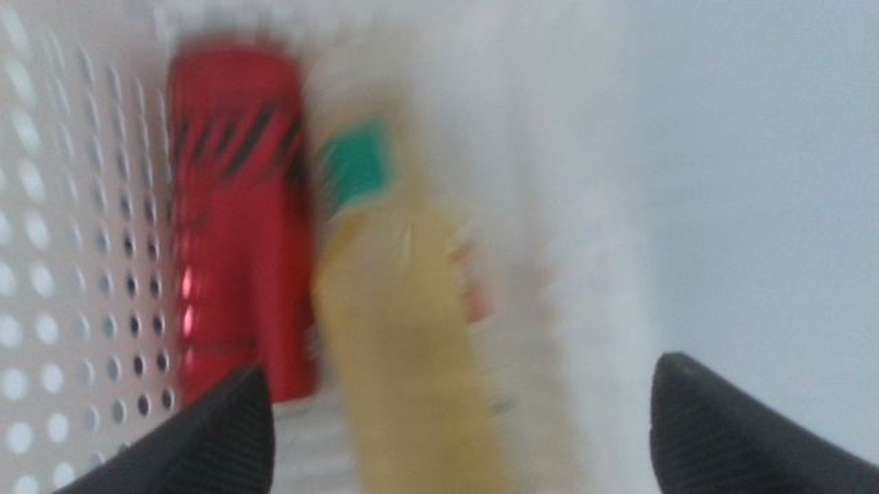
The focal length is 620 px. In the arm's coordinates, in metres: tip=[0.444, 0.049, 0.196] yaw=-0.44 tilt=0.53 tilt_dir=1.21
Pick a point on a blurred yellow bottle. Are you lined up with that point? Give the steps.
Blurred yellow bottle: pixel (405, 343)
Going straight down, the gripper lands at: (472, 370)
Error right in the picture ≈ -0.024 m
Error up in the picture ≈ 0.011 m
Picture right, in the arm's axes = (cos(yaw), sin(yaw)) = (cos(-0.44), sin(-0.44)) = (0.905, -0.426)
Picture up, in the arm's axes = (-sin(yaw), cos(yaw)) = (0.426, 0.905)
Move = error right × picture right + error up × picture up = -0.024 × (0.905, -0.426) + 0.011 × (0.426, 0.905) = (-0.017, 0.020) m
Target = tip + move = (0.444, 0.049) + (-0.017, 0.020) = (0.427, 0.069) m
Distance to move = √((-0.017)² + 0.020²) = 0.026 m
Lined up (within 0.02 m)? 0.026 ≥ 0.02, so no
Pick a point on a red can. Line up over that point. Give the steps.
Red can: pixel (241, 233)
Going straight down, the gripper lands at: (472, 370)
Error right in the picture ≈ -0.091 m
Error up in the picture ≈ 0.058 m
Picture right, in the arm's axes = (cos(yaw), sin(yaw)) = (cos(-0.44), sin(-0.44)) = (0.905, -0.426)
Picture up, in the arm's axes = (-sin(yaw), cos(yaw)) = (0.426, 0.905)
Move = error right × picture right + error up × picture up = -0.091 × (0.905, -0.426) + 0.058 × (0.426, 0.905) = (-0.058, 0.091) m
Target = tip + move = (0.444, 0.049) + (-0.058, 0.091) = (0.386, 0.140) m
Distance to move = √((-0.058)² + 0.091²) = 0.108 m
Already lined up (within 0.02 m)? 0.108 ≥ 0.02, so no
